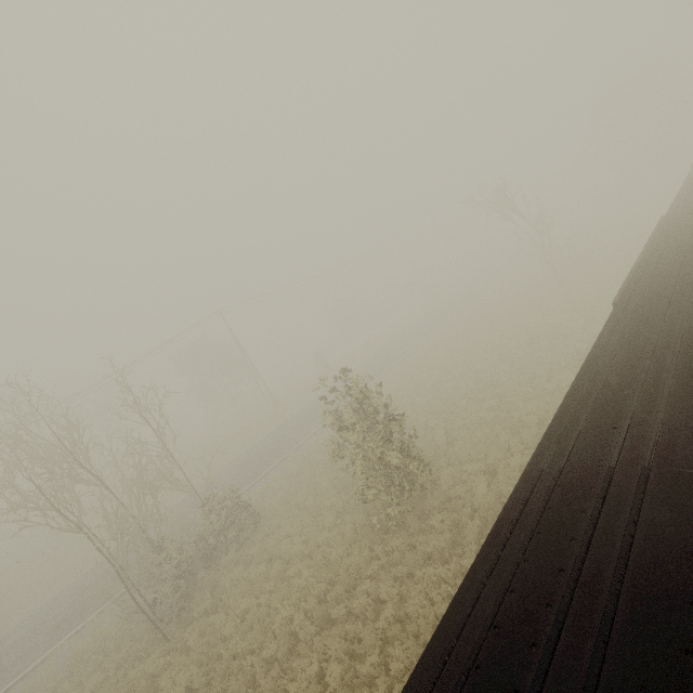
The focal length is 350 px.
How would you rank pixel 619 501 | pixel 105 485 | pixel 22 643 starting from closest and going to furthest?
pixel 619 501, pixel 105 485, pixel 22 643

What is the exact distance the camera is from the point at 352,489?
1588 cm

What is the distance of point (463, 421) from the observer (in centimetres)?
1653

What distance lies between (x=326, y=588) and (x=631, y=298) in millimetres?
11985

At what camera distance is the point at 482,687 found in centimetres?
256

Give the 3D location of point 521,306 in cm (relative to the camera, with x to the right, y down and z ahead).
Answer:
(1389, -314, 2752)

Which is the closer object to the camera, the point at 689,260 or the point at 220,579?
the point at 689,260

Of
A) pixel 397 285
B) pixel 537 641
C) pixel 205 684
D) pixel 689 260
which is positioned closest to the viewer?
pixel 537 641

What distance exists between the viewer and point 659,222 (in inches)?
452

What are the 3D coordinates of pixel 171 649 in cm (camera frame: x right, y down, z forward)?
(-632, 1093, 1252)

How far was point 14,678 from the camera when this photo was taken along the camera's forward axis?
15.4 metres

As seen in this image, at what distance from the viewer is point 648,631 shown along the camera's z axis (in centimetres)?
230

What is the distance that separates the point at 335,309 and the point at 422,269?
2186 centimetres

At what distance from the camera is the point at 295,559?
43.0 ft

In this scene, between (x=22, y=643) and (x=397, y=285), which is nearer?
(x=22, y=643)

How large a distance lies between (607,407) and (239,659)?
41.8ft

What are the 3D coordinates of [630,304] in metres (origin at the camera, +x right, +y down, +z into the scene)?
(5.76, -0.85, 7.02)

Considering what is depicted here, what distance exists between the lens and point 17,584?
26516 mm

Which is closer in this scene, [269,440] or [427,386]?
[427,386]
